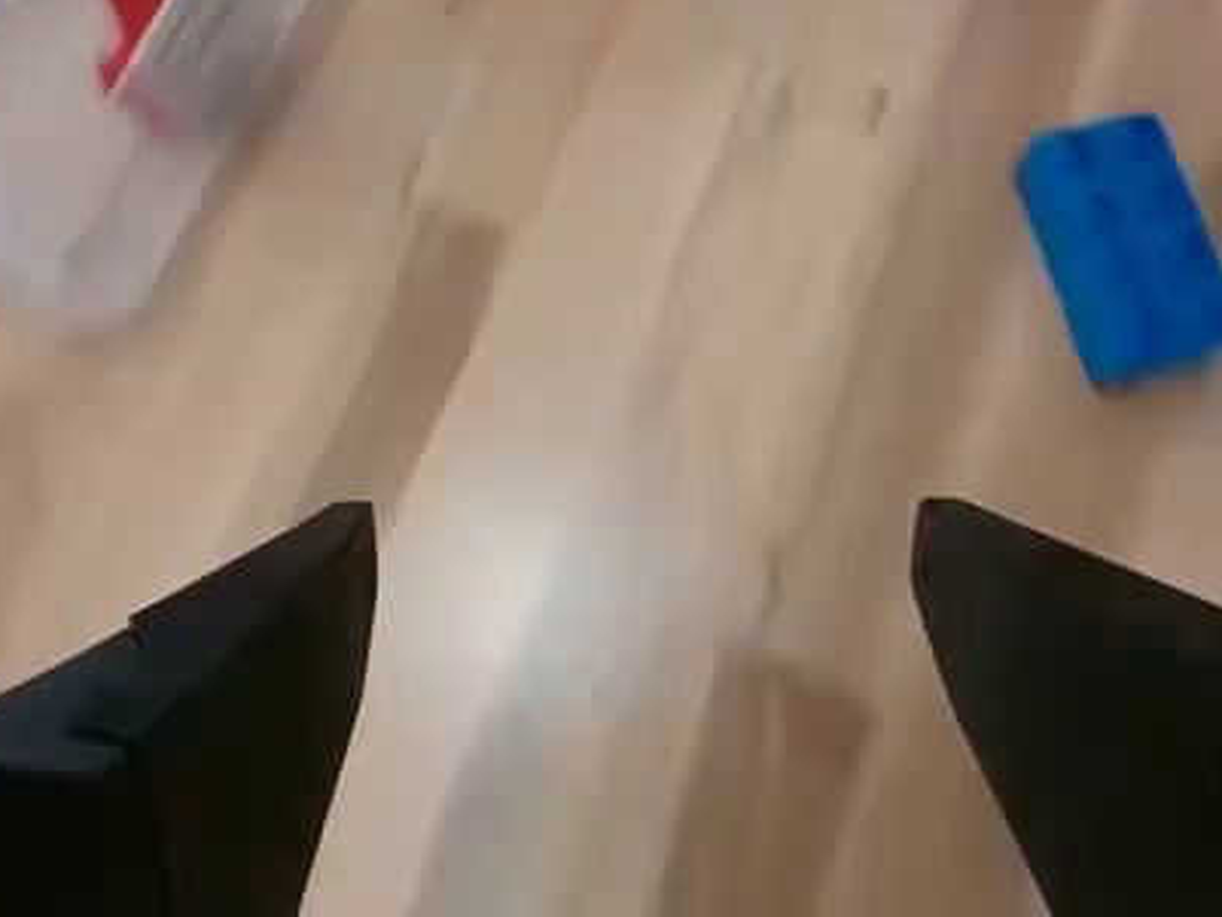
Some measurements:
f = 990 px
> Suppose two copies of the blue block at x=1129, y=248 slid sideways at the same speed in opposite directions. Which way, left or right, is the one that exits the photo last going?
left
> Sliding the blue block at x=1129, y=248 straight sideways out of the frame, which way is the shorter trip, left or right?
right
